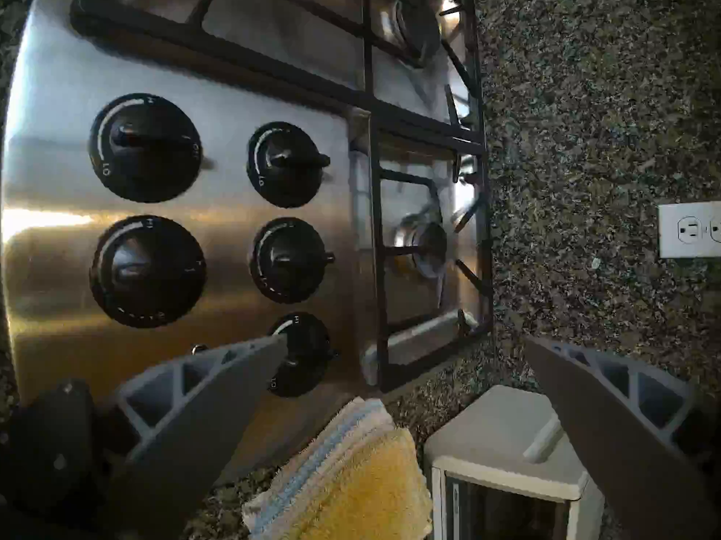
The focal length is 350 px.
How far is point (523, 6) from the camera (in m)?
0.522
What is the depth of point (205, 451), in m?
0.071
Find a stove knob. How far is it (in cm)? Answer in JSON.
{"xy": [148, 268], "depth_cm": 19.6}
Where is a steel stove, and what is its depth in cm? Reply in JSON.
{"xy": [245, 148], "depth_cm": 25.4}
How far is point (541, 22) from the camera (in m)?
0.506
